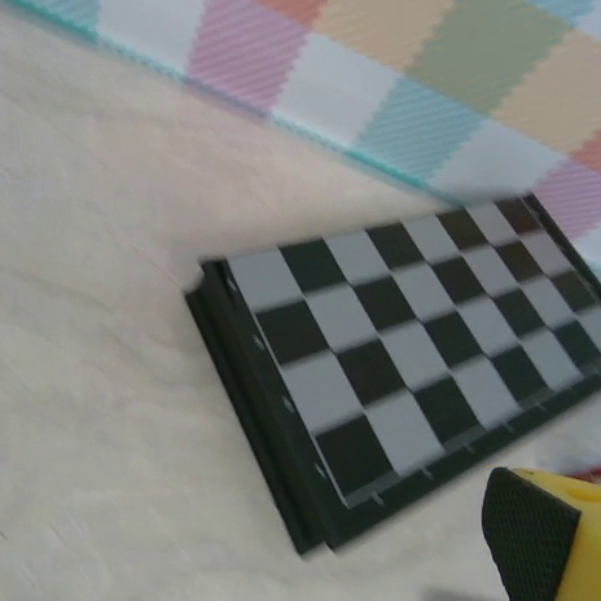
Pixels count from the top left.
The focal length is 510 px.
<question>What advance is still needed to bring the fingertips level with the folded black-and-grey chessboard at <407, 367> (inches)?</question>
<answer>Approx. 8.3 in.</answer>
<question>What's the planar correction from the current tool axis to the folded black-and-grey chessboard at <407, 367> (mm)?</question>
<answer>The gripper should go 114 mm to the right and 109 mm down.</answer>
